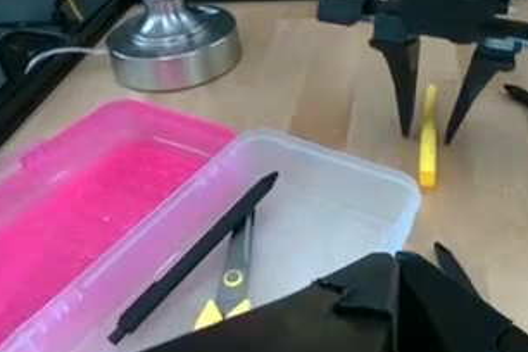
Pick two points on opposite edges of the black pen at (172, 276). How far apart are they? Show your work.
Real size ≈ 14.7 cm
Opposite edges: (109, 340), (276, 173)
Apparent size = sqrt((276 - 109)^2 + (340 - 173)^2) = 236 px
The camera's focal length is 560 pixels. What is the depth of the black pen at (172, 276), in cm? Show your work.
Distance from the camera = focal length * real size / apparent size = 560 * 14.7 / 236 = 34.9 cm
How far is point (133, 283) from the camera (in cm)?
31.5
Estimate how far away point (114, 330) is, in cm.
29.6
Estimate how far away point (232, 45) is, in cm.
54.2
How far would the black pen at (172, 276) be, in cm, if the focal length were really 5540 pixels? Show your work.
Distance from the camera = focal length * real size / apparent size = 5540 * 14.7 / 236 = 345.1 cm
